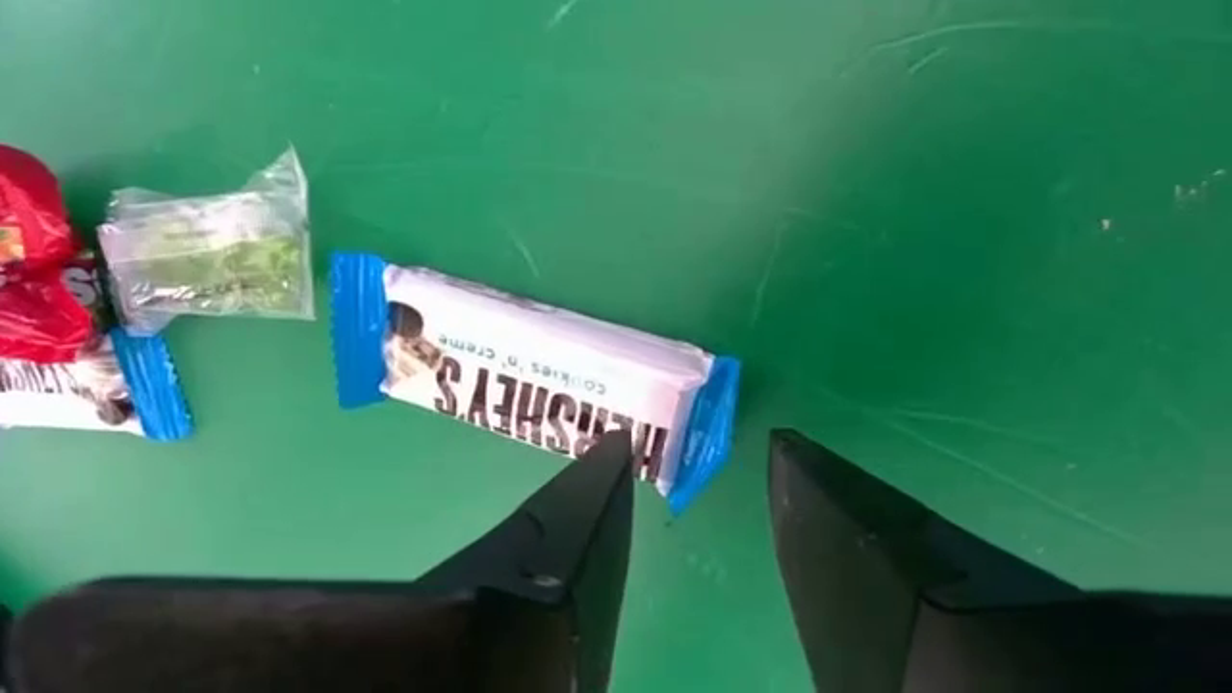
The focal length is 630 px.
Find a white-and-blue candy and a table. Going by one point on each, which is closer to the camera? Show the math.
White-and-blue candy: at (530, 378), depth ≈ 12.5 cm
Table: at (963, 231), depth ≈ 9.9 cm
Depths: 9.9 < 12.5
Closer: table
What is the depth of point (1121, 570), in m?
0.104
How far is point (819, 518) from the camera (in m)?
0.077
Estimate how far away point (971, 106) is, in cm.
9.4
